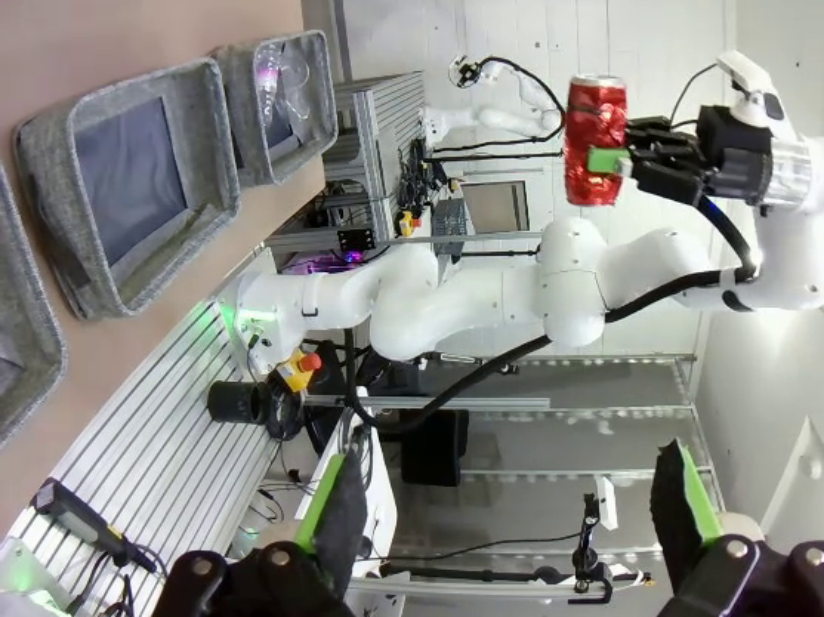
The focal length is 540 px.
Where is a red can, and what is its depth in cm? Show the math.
Location: (596, 139)
Endpoints: (565, 141), (625, 141)
Size in pixels = 625 - 565 = 60 px
Actual size ~ 5.6 cm
Depth = focal length * actual size / size in pixels = 540 * 5.6 / 60 = 50.4 cm
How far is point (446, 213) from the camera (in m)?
2.668
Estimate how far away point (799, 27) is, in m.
1.944
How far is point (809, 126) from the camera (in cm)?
203.1
